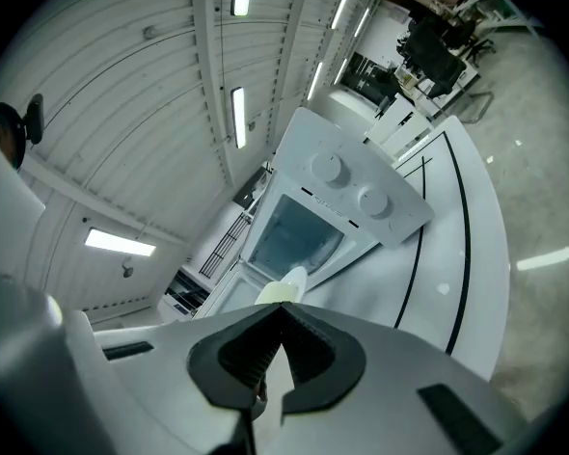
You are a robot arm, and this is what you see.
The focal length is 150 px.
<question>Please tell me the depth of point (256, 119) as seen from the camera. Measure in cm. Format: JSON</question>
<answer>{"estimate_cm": 265.0}</answer>
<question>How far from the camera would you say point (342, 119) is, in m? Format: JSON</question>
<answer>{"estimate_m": 3.118}</answer>
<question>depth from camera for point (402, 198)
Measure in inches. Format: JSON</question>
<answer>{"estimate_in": 6.3}</answer>
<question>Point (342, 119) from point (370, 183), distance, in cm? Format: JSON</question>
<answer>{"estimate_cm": 425.0}</answer>
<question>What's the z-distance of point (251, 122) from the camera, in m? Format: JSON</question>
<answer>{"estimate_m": 2.391}</answer>
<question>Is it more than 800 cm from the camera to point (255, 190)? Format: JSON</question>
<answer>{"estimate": false}</answer>
